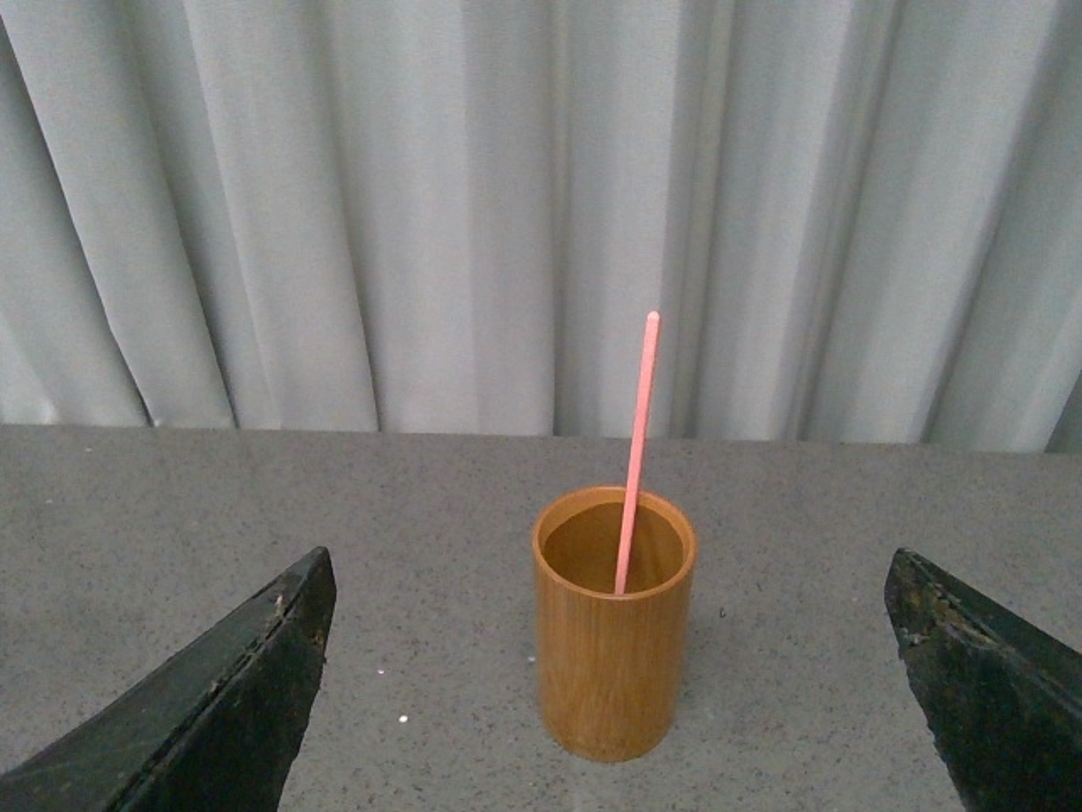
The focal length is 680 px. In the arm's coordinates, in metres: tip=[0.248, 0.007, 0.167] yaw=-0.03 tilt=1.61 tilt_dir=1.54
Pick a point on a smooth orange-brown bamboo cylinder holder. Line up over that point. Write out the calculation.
Smooth orange-brown bamboo cylinder holder: pixel (611, 652)
Where the gripper would land: below the picture
Offset right in the picture ≈ 0.018 m
Offset up in the picture ≈ 0.151 m
Picture right, in the arm's axes = (cos(yaw), sin(yaw)) = (cos(-0.03), sin(-0.03)) = (1.000, -0.030)
Picture up, in the arm's axes = (-sin(yaw), cos(yaw)) = (0.030, 1.000)
Move = offset right × picture right + offset up × picture up = 0.018 × (1.000, -0.030) + 0.151 × (0.030, 1.000) = (0.023, 0.150) m
Target = tip + move = (0.248, 0.007) + (0.023, 0.150) = (0.271, 0.157) m
Length of the move = √(0.023² + 0.150²) = 0.152 m
Lined up before moving (within 0.02 m)? 0.152 ≥ 0.02, so no
